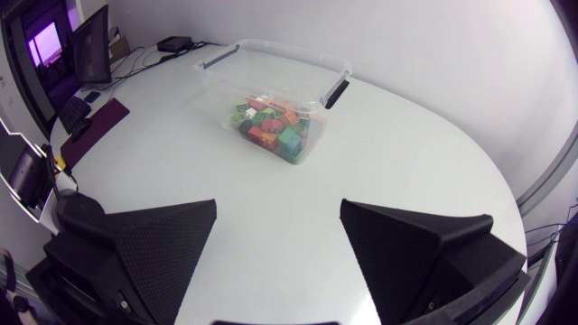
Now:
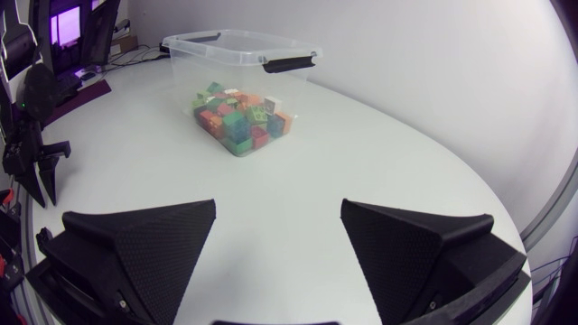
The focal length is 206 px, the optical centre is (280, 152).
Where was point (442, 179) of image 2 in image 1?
[450, 154]
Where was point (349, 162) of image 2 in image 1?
[378, 153]
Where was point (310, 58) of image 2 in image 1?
[345, 78]
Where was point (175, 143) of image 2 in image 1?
[233, 163]
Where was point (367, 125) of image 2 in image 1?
[385, 110]
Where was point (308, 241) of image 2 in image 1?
hidden
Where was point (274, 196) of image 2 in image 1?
[332, 195]
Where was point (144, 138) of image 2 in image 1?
[200, 163]
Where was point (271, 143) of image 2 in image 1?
[316, 147]
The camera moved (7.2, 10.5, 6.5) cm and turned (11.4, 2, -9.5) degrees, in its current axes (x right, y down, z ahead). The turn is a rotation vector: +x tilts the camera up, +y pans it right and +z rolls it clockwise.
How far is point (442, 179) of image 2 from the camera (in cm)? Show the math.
In image 1: (450, 154)
Lens distortion: too large to triangulate
Estimated depth ≈ 35.7 cm
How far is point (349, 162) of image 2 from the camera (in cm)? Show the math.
In image 1: (378, 153)
Lens distortion: too large to triangulate
Estimated depth ≈ 36.6 cm
